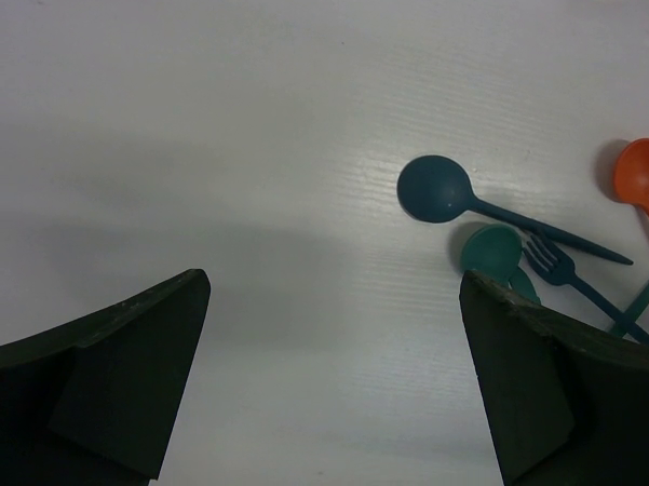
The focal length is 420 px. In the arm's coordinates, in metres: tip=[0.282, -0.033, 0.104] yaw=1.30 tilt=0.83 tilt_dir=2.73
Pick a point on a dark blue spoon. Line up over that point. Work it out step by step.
Dark blue spoon: pixel (437, 187)
Going straight down, the gripper lands at: (313, 248)
Error right in the picture ≈ 0.075 m
Error up in the picture ≈ 0.036 m
Picture right, in the arm's axes = (cos(yaw), sin(yaw)) = (cos(1.30), sin(1.30)) = (0.267, 0.964)
Picture up, in the arm's axes = (-sin(yaw), cos(yaw)) = (-0.964, 0.267)
Move = error right · picture right + error up · picture up = 0.075 · (0.267, 0.964) + 0.036 · (-0.964, 0.267) = (-0.015, 0.082) m
New position = tip + move = (0.282, -0.033) + (-0.015, 0.082) = (0.267, 0.049) m
Distance to move = √((-0.015)² + 0.082²) = 0.083 m
Lined up before moving (within 0.02 m)? 0.083 ≥ 0.02, so no
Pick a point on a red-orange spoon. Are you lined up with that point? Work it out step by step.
Red-orange spoon: pixel (639, 173)
Going straight down, the gripper lands at: (313, 248)
Error right in the picture ≈ 0.215 m
Error up in the picture ≈ 0.046 m
Picture right, in the arm's axes = (cos(yaw), sin(yaw)) = (cos(1.30), sin(1.30)) = (0.267, 0.964)
Picture up, in the arm's axes = (-sin(yaw), cos(yaw)) = (-0.964, 0.267)
Move = error right · picture right + error up · picture up = 0.215 · (0.267, 0.964) + 0.046 · (-0.964, 0.267) = (0.013, 0.220) m
New position = tip + move = (0.282, -0.033) + (0.013, 0.220) = (0.295, 0.187) m
Distance to move = √(0.013² + 0.220²) = 0.220 m
Lined up (within 0.02 m)? 0.220 ≥ 0.02, so no
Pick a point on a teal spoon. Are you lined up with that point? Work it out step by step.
Teal spoon: pixel (491, 248)
Going straight down, the gripper lands at: (313, 248)
Error right in the picture ≈ 0.110 m
Error up in the picture ≈ -0.002 m
Picture right, in the arm's axes = (cos(yaw), sin(yaw)) = (cos(1.30), sin(1.30)) = (0.267, 0.964)
Picture up, in the arm's axes = (-sin(yaw), cos(yaw)) = (-0.964, 0.267)
Move = error right · picture right + error up · picture up = 0.110 · (0.267, 0.964) + (-0.002) · (-0.964, 0.267) = (0.031, 0.106) m
New position = tip + move = (0.282, -0.033) + (0.031, 0.106) = (0.313, 0.073) m
Distance to move = √(0.031² + 0.106²) = 0.110 m
Lined up (within 0.02 m)? 0.110 ≥ 0.02, so no
